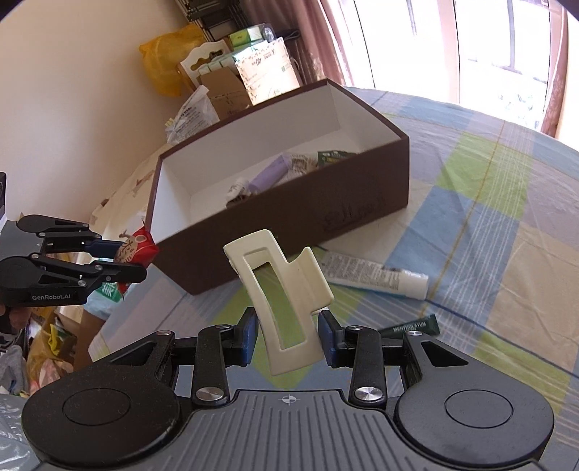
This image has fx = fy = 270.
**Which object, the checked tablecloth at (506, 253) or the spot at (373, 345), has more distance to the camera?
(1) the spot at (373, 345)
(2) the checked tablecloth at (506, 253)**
(2) the checked tablecloth at (506, 253)

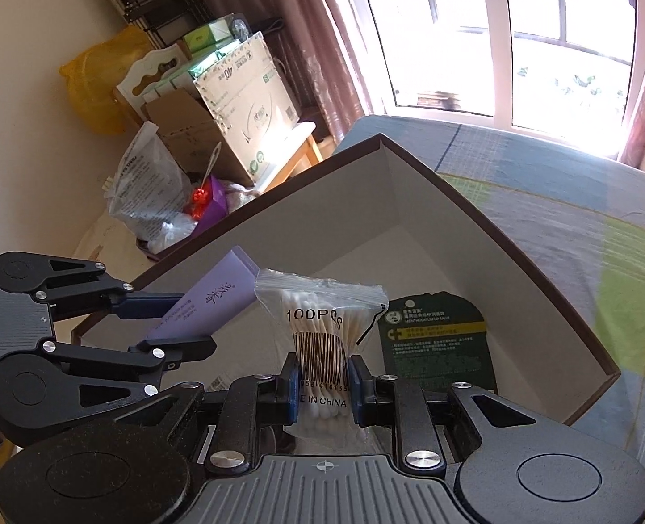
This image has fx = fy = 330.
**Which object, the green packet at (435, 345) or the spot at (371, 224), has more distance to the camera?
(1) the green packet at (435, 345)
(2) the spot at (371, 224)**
(2) the spot at (371, 224)

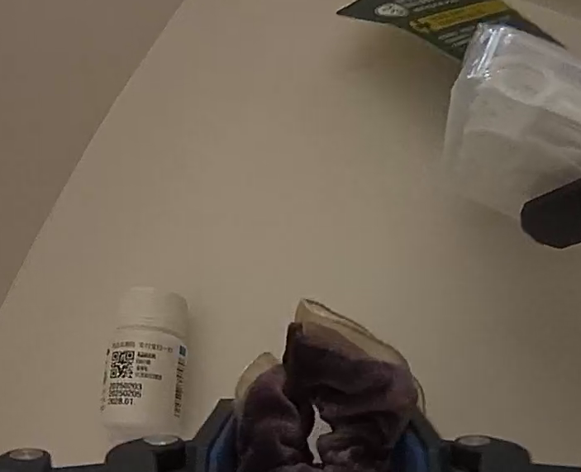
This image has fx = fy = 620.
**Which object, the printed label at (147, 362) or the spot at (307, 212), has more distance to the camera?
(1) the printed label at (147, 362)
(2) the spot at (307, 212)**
(2) the spot at (307, 212)

